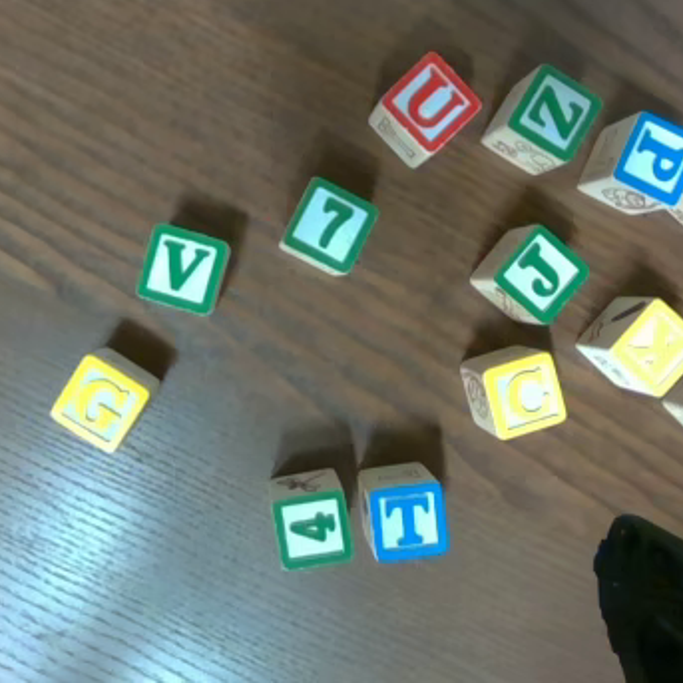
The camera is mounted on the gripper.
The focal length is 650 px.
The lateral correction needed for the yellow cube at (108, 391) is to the left.
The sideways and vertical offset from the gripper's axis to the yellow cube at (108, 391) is 2.6 inches to the left and 2.5 inches down.
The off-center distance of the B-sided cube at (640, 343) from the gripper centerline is 5.9 inches to the right.
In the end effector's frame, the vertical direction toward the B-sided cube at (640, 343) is down.
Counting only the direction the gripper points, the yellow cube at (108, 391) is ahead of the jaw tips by 5.8 inches.
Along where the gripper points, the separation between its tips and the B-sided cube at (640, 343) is 6.4 inches.
